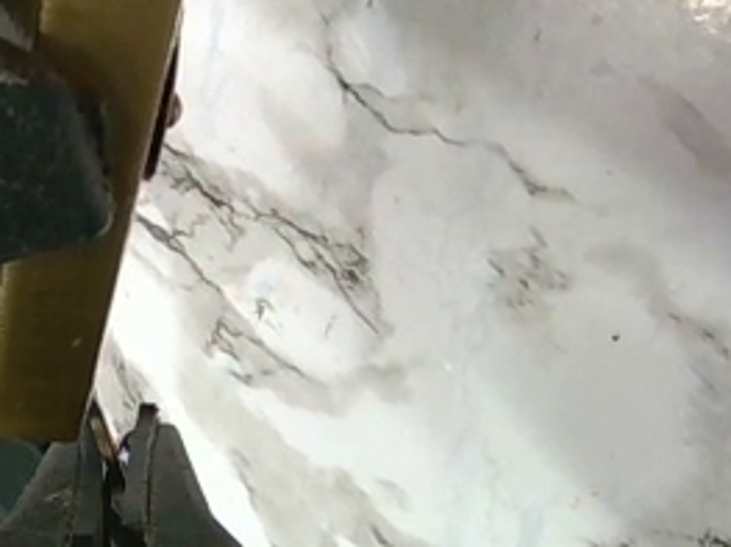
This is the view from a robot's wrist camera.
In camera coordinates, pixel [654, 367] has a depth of 0.201 metres.
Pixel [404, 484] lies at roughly 0.247 metres from the camera.
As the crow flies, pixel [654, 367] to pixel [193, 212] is 0.113 metres.
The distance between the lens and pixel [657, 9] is 0.180 metres.
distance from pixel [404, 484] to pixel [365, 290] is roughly 0.046 metres
